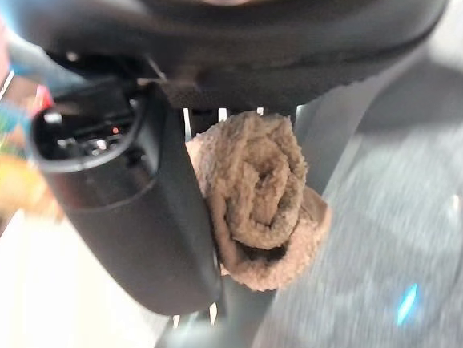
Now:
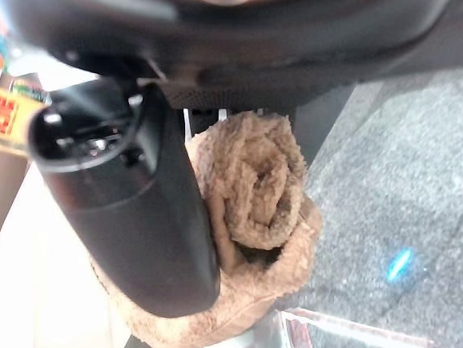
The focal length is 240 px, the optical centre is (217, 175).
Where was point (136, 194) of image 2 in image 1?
on the gripper
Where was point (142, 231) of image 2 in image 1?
on the gripper
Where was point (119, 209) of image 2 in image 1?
on the gripper
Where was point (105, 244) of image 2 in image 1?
on the gripper
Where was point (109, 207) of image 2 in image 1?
on the gripper
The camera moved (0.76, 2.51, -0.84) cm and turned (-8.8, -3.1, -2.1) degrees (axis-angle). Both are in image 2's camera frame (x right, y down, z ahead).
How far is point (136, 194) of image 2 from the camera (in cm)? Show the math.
Match in image 1: it moves with the camera, so can't triangulate
Estimated depth ≈ 5.6 cm
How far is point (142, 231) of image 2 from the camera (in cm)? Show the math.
Match in image 1: it moves with the camera, so can't triangulate
Estimated depth ≈ 6.2 cm
